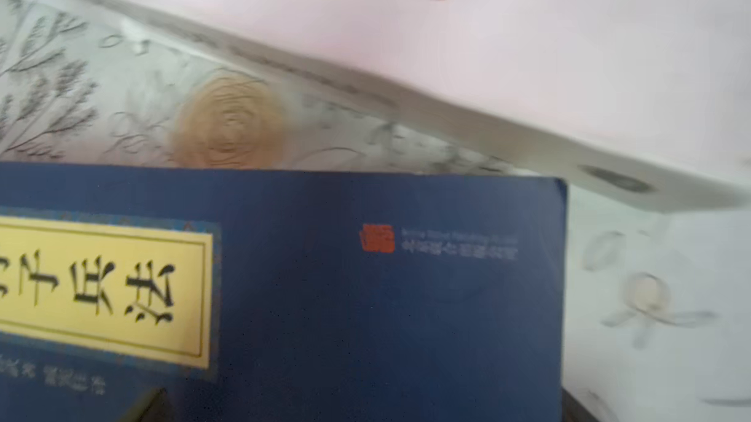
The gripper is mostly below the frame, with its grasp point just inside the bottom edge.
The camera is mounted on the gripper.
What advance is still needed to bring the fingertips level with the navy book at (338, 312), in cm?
0.5 centimeters
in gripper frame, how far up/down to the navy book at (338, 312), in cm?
up: 2.3 centimeters
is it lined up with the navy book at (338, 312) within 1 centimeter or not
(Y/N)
N
